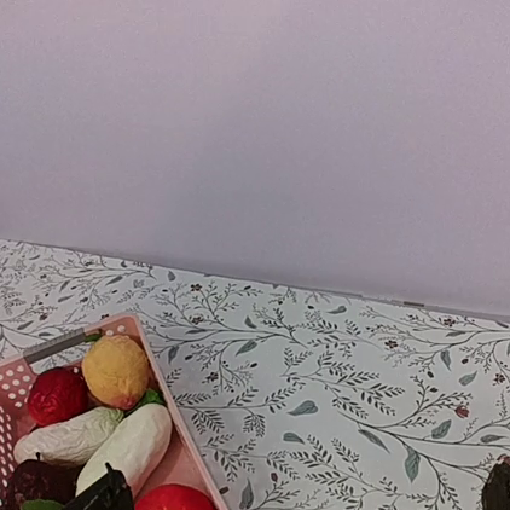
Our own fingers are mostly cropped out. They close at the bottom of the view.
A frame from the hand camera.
Compared with the jaws, is the basket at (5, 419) on the left or the right? Answer: Left
Say whether the arm needs to shift left or right to align with the red apple at (59, 389). Answer: Left
lateral offset of the white radish at (134, 450) from the gripper fingers? A rough figure will do. Spell it out. Answer: Six inches to the left
what's the forward distance to the basket from the fingertips along the tool axis
A rough figure will do. Spell it out. Answer: Eight inches
Looking down the gripper's axis, how far ahead of the tips is the white radish at (134, 450)? A rough figure will do. Spell it out. Answer: Seven inches
How far away from the viewer does the red apple at (59, 389) sit? A rough figure will do. Spell it out. Answer: Fifteen inches
